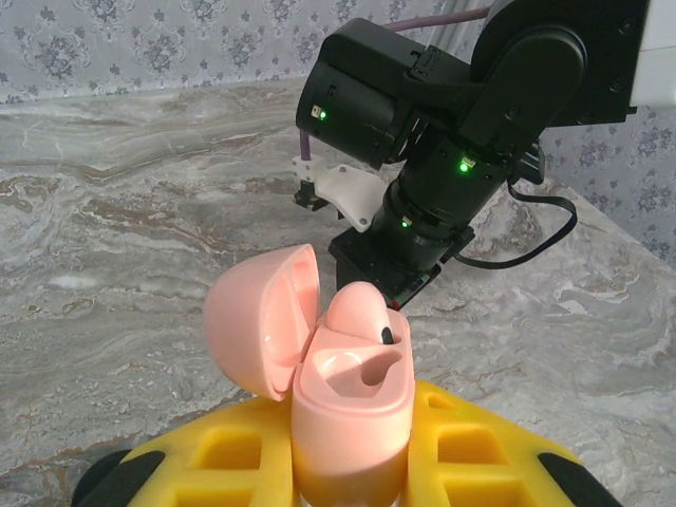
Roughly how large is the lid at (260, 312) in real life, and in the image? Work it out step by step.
Physical size ≈ 2.6 cm
Edge pixels: (232, 381), (288, 247)
Size in the image = sqrt((288 - 232)^2 + (381 - 247)^2) = 145 px
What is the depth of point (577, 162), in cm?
71.3
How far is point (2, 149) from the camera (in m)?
0.404
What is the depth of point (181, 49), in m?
0.544
